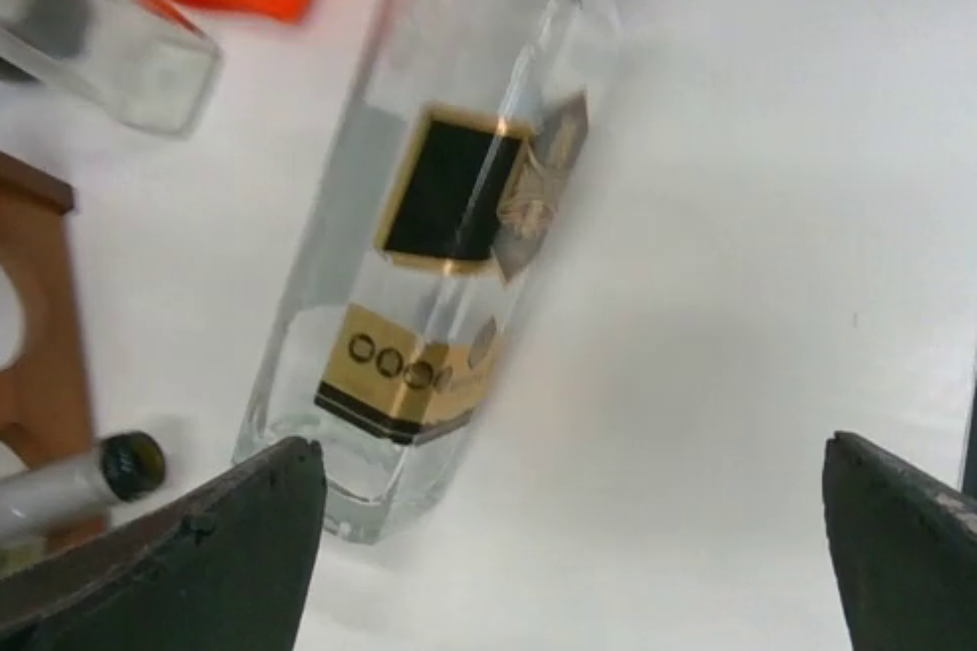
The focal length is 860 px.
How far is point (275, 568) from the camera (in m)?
0.124
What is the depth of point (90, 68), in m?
0.371
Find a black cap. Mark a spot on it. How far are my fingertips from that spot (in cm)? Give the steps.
Where the fingertips would meet: at (570, 453), depth ≈ 14.9 cm
Black cap: at (132, 453), depth ≈ 33.8 cm
Forward = object depth - fingertip depth = 33.8 - 14.9 = 18.9 cm
Right of the fingertips ≈ -17.6 cm
Down from the fingertips ≈ 2.4 cm
Total distance = √(forward² + right² + down²) = √(18.9² + (-17.6)² + 2.4²) = 25.9 cm
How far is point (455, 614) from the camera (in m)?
0.323
